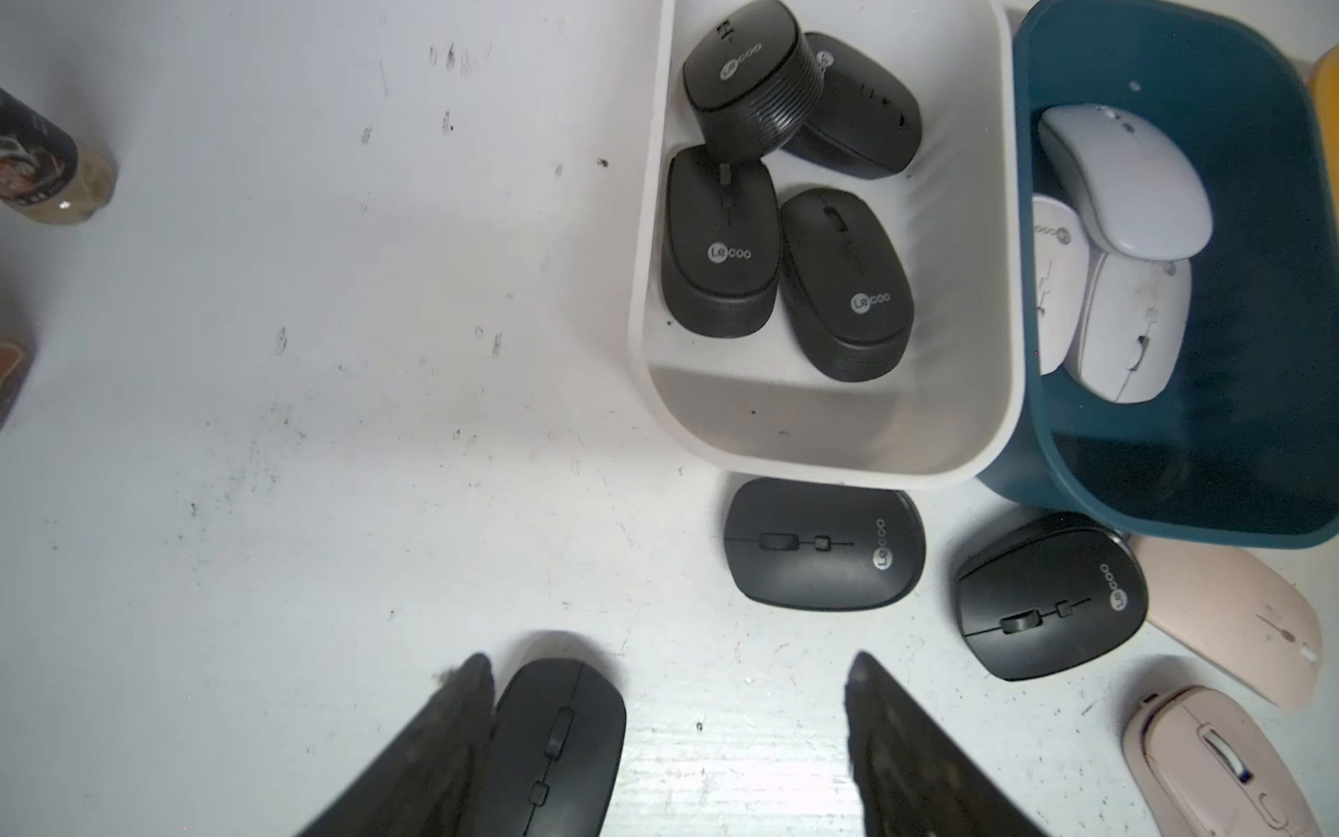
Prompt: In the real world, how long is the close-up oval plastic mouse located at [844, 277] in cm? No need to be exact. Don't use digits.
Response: ten centimetres

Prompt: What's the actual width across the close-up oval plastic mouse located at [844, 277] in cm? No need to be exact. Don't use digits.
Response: six centimetres

